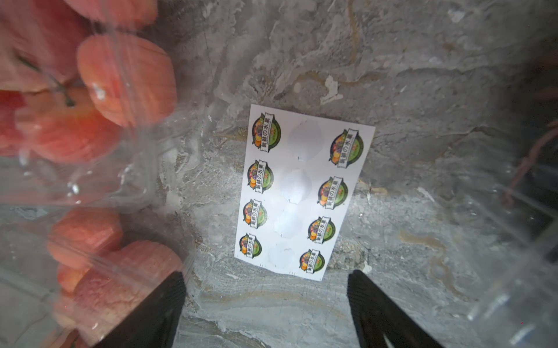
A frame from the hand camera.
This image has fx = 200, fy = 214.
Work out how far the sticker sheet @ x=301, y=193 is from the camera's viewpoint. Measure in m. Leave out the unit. 0.135
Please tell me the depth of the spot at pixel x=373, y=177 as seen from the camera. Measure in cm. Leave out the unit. 12.3
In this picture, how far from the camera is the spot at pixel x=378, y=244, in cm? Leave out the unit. 13.8
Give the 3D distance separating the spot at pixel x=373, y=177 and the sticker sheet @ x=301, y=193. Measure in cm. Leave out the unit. 4.7
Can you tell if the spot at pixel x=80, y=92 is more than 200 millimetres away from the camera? no
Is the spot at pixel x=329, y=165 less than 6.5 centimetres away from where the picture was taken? no
